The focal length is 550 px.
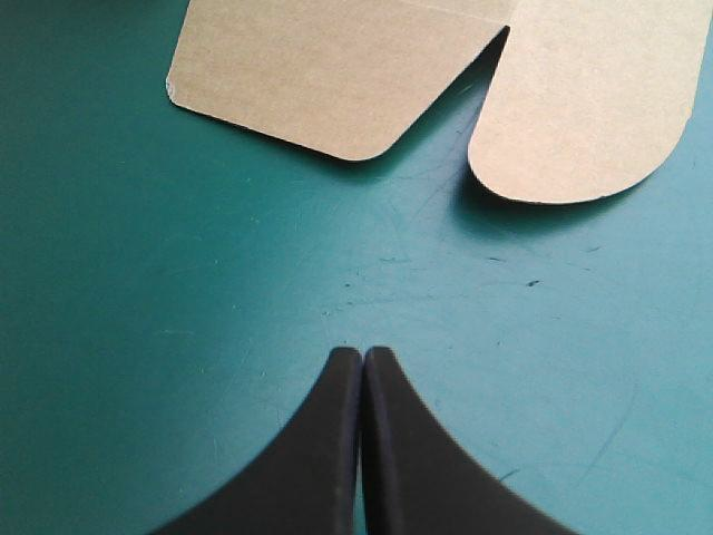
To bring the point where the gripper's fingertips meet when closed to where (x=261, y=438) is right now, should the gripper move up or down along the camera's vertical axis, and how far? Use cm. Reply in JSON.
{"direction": "down", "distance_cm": 4.2}

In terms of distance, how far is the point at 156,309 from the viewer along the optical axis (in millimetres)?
231

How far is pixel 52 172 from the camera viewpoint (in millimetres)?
258

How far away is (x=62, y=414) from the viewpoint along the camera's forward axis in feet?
0.699

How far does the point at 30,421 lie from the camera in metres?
0.212

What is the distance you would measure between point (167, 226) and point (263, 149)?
0.187 feet

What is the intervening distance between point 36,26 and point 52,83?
4.3cm

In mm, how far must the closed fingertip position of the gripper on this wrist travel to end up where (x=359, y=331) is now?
103

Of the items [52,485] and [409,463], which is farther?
[52,485]

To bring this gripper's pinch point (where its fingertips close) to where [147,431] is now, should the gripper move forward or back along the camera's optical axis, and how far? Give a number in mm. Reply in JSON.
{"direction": "forward", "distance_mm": 88}

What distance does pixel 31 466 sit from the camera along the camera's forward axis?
0.673 ft

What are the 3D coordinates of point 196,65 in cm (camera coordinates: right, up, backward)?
(-8.1, 9.0, -28.4)

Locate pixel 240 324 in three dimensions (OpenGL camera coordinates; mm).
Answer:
(-48, -34, -228)

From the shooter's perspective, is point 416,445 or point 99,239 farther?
point 99,239

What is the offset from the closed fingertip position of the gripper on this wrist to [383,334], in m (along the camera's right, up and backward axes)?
(0.010, -0.006, -0.102)

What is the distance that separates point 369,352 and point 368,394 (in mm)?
17

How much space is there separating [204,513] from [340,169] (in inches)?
8.12

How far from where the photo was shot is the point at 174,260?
0.240 metres

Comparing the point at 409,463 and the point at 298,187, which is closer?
the point at 409,463

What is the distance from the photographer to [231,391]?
0.216m

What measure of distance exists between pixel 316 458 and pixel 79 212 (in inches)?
8.46

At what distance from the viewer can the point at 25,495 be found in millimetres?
201

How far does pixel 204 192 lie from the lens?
25.4 cm

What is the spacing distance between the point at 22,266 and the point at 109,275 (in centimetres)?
3.8

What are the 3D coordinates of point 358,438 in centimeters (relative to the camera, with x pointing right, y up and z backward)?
(0.1, -3.5, -9.9)
